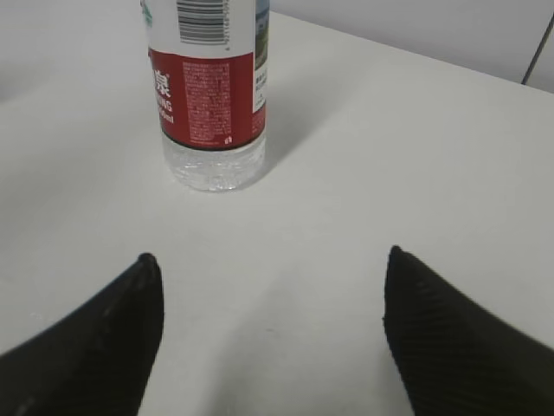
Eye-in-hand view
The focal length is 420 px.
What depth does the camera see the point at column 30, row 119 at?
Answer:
About 0.307 m.
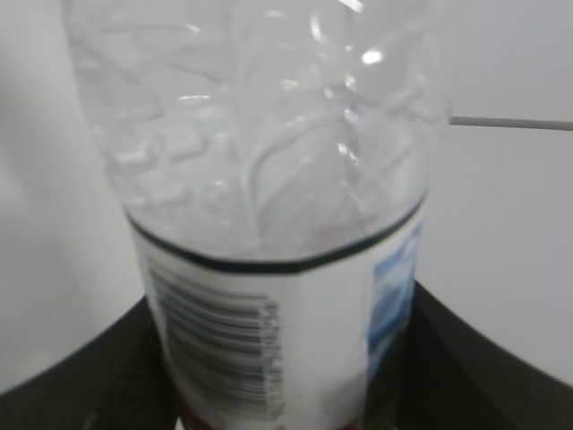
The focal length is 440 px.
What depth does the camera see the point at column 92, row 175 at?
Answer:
About 0.265 m.
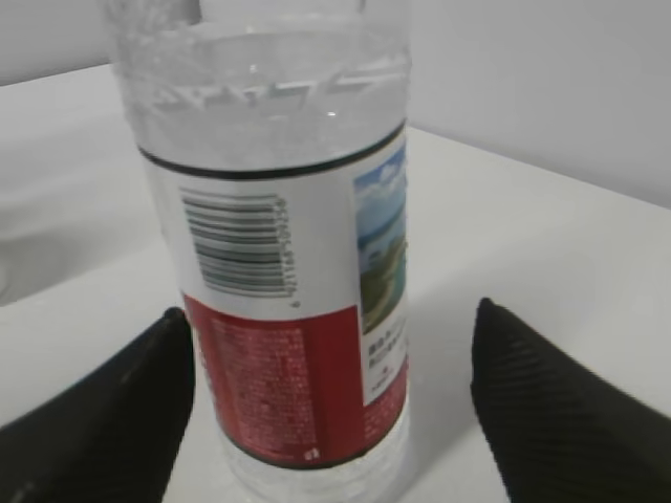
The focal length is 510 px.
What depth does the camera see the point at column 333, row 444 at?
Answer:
About 0.137 m.
